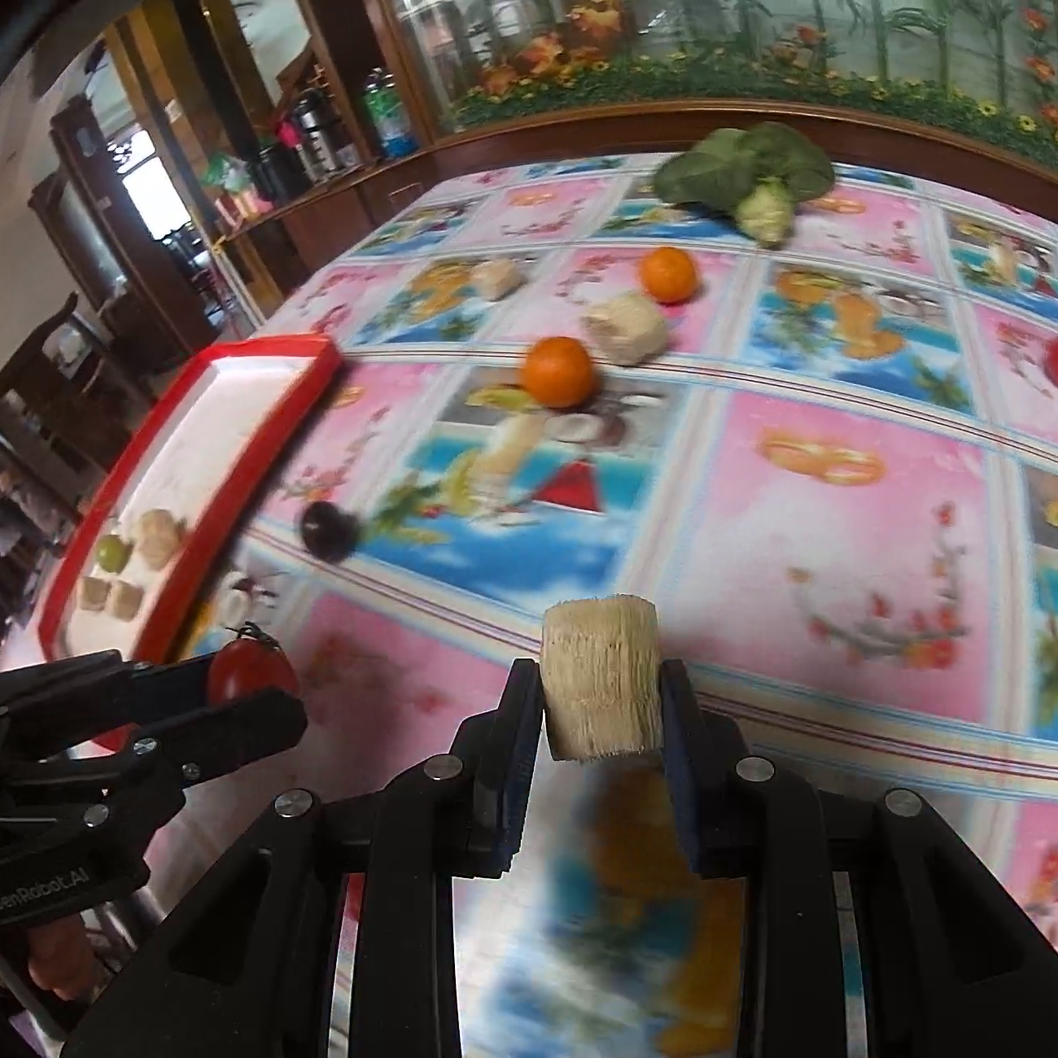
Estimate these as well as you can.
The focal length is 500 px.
[request] how wide the beige chunk at <598, 644> is?
[reply] 25 mm
[request] Of the orange at <557, 373> and the beige chunk at <598, 644>, which sits deeper in the scene?
[reply] the orange
[request] How wide do my fingers need to spread to hold the orange at <557, 373>?
[reply] 34 mm
